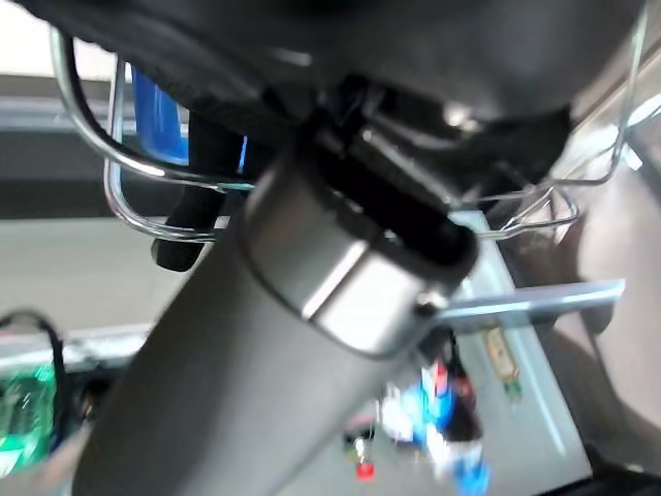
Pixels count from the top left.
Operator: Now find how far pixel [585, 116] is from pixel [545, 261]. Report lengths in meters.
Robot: 0.465 m
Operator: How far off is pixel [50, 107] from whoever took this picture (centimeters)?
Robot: 55.8 cm
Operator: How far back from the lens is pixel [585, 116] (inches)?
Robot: 28.1 in
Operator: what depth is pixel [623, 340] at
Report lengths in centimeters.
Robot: 83.6 cm
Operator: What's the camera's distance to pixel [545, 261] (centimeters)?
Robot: 101.4 cm
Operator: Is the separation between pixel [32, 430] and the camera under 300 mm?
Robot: No
